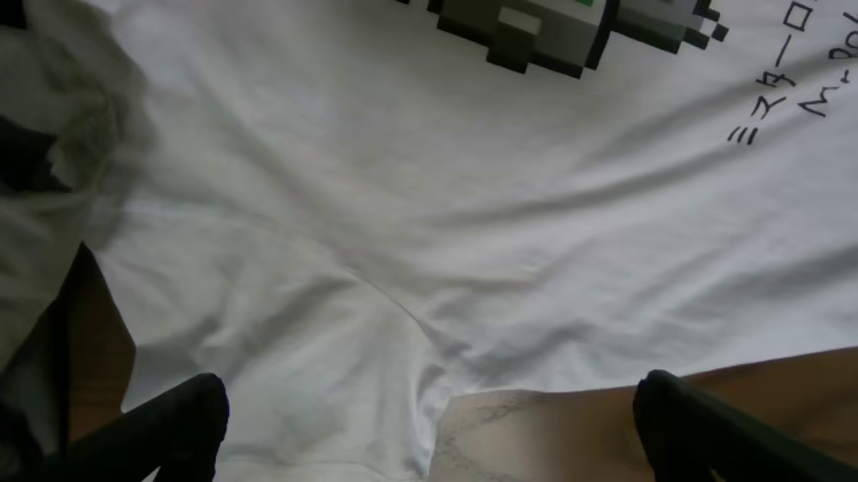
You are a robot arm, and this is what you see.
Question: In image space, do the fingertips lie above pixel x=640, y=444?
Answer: yes

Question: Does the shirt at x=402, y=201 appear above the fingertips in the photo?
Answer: yes

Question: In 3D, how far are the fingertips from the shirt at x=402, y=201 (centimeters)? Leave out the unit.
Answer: 13.0

